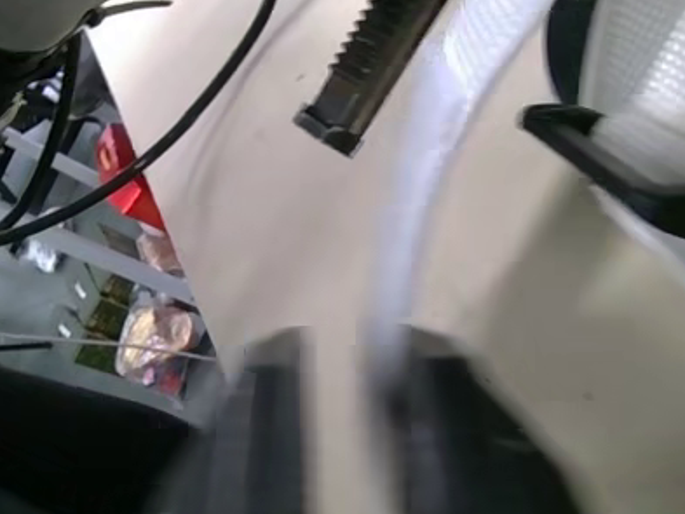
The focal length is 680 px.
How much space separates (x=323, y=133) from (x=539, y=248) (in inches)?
2.04

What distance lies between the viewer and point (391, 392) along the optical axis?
0.280ft

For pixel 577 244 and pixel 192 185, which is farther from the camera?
pixel 192 185

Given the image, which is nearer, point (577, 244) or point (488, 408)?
point (488, 408)

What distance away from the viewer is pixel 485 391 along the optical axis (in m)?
0.086

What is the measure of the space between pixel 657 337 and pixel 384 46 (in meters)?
0.071

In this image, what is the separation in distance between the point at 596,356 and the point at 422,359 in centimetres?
5.5

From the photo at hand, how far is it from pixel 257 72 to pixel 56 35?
9.7cm

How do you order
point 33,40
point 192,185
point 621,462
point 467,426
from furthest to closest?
point 192,185
point 33,40
point 621,462
point 467,426

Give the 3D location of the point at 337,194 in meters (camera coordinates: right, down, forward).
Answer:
(-0.002, -0.018, 0.206)

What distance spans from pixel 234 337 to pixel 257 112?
0.304 ft

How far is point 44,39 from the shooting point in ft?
0.616

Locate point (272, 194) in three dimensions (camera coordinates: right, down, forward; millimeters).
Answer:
(-24, -21, 232)

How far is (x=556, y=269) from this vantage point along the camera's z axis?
142 millimetres

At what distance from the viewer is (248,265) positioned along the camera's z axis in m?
0.225

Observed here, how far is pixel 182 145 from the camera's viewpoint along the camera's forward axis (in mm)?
299

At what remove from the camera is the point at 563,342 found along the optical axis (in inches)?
5.28

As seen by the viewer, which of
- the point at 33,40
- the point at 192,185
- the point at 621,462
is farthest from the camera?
the point at 192,185

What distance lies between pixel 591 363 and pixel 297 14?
0.192m

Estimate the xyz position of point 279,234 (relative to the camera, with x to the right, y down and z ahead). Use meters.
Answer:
(-0.020, -0.007, 0.220)

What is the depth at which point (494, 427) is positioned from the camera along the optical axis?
0.252 ft

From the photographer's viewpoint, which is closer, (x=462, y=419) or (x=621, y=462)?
(x=462, y=419)

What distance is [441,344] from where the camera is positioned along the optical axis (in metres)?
0.098
